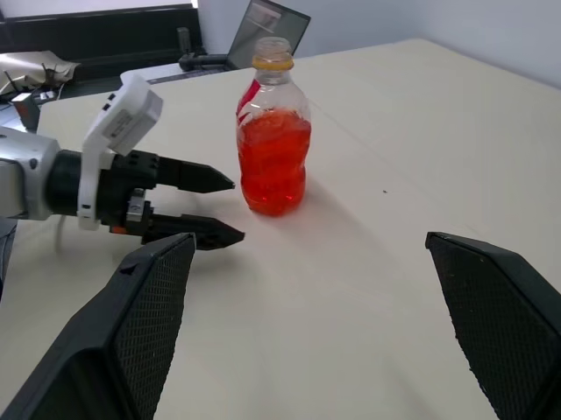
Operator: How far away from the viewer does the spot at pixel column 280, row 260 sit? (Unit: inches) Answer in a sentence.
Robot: In this image, the depth of the spot at pixel column 280, row 260 is roughly 11.7 in.
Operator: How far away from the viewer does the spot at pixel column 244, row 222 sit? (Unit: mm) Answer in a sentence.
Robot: The z-distance from the camera to the spot at pixel column 244, row 222 is 332 mm.
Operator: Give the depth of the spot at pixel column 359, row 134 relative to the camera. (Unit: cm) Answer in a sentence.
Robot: From the lens, the spot at pixel column 359, row 134 is about 45.3 cm away.
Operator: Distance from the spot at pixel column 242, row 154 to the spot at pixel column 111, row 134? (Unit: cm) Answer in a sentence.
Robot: As the crow flies, the spot at pixel column 111, row 134 to the spot at pixel column 242, row 154 is 11.2 cm.
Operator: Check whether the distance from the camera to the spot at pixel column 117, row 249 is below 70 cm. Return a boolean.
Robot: true
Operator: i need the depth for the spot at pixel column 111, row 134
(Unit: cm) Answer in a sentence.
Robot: Looking through the camera, the spot at pixel column 111, row 134 is about 21.7 cm away.
